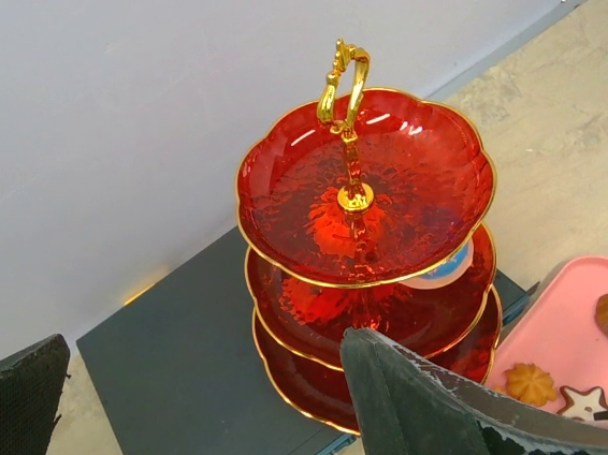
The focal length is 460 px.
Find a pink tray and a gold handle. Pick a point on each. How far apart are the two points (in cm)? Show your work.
Pink tray: at (556, 340), depth ≈ 46.8 cm
Gold handle: at (348, 53), depth ≈ 21.8 cm
Gap in the image plane ≈ 32.9 cm
Depth gap = 46.8 - 21.8 = 25.0 cm
Straight-line distance = √(gap in the image plane² + depth gap²) = √(32.9² + 25.0²) = 41.3 cm
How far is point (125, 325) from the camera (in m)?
0.582
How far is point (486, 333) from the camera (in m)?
0.424
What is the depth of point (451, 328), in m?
0.331
